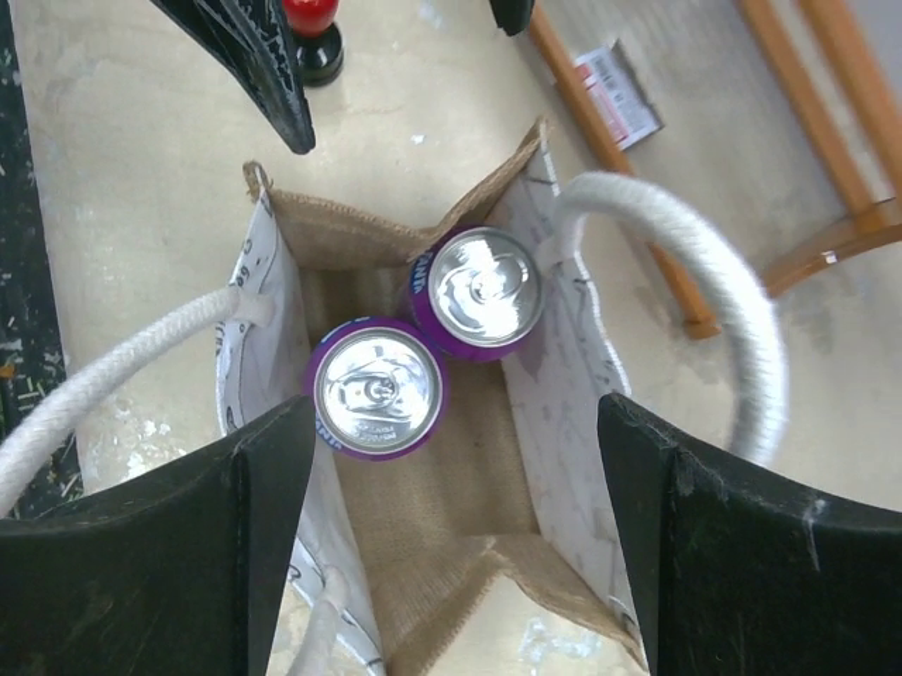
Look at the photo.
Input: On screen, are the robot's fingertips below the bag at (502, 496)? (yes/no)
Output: no
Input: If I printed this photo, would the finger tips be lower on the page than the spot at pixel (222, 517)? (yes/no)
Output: no
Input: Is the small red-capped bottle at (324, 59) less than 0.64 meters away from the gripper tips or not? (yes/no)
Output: yes
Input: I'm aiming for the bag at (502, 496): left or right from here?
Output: right
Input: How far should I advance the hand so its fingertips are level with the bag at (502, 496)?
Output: ~6.7 centimeters
